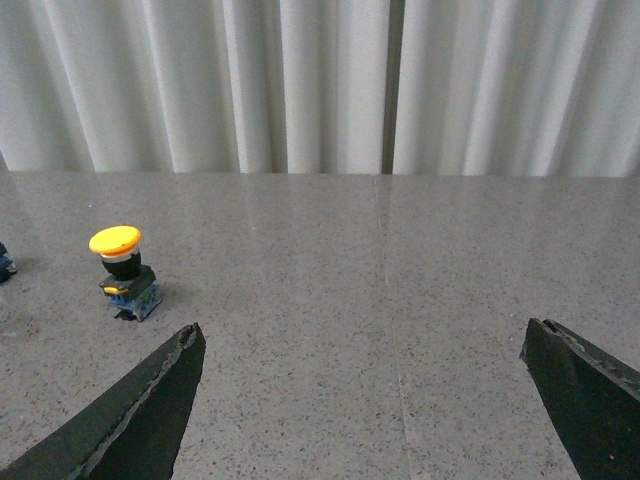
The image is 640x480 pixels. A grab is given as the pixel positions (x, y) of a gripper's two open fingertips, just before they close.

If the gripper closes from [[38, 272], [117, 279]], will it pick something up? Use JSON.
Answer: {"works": false, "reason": "finger_hits_object"}

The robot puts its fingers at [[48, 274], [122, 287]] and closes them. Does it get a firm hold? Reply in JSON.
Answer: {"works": false, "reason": "slips"}

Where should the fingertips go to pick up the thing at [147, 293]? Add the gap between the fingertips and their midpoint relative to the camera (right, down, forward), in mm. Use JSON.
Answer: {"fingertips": [[85, 279], [161, 258]], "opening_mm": 59, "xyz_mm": [-163, 20, 329]}

